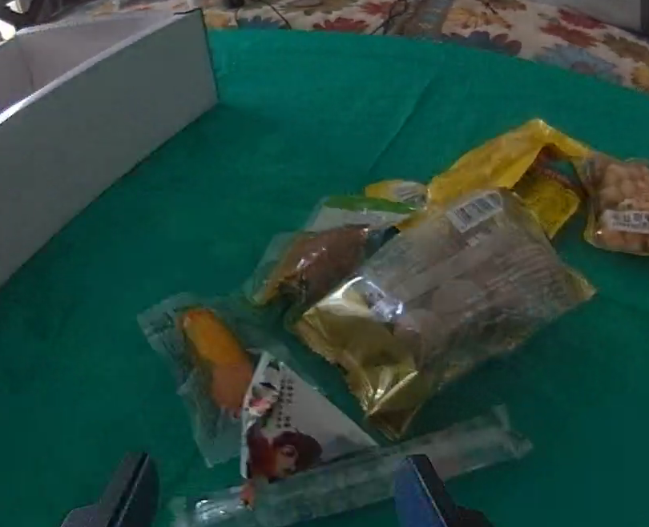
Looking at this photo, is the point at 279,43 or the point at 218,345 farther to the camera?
the point at 279,43

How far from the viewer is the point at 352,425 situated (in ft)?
0.56

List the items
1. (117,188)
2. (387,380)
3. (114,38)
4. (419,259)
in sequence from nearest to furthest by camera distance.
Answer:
(387,380) → (419,259) → (117,188) → (114,38)

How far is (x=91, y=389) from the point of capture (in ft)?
0.75

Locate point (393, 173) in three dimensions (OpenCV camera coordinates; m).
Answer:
(0.050, -0.066, 0.351)

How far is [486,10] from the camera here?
36.96 inches

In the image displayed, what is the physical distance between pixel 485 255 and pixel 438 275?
0.076 ft

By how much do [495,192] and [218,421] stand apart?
6.70 inches

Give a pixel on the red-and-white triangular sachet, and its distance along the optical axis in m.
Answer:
(287, 430), 0.163 m

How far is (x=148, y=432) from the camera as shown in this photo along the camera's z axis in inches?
8.31

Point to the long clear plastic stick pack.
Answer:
(351, 482)

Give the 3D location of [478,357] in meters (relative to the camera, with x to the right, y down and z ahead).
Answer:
(0.065, 0.038, 0.197)

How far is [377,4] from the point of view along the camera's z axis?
0.96 meters

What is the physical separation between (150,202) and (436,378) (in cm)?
24.9

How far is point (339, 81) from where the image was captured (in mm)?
476

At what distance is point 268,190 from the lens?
344 millimetres

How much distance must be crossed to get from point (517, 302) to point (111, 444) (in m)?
0.19

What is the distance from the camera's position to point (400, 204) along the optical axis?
0.987 ft

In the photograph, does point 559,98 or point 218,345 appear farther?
point 559,98
